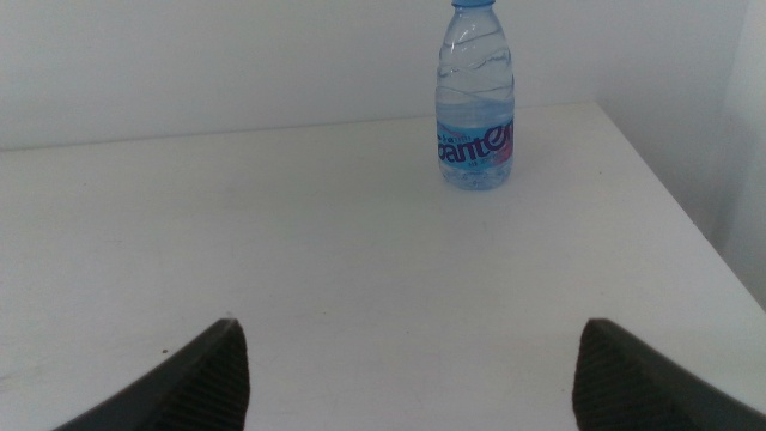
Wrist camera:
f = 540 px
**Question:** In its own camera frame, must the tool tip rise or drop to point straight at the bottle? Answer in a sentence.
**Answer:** In the camera picture, the vertical way to aim at the bottle is up.

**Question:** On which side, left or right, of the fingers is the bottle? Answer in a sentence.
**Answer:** The lateral correction needed for the bottle is to the right.

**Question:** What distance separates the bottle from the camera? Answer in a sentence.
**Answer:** The estimated depth of the bottle from the camera is 0.419 meters.

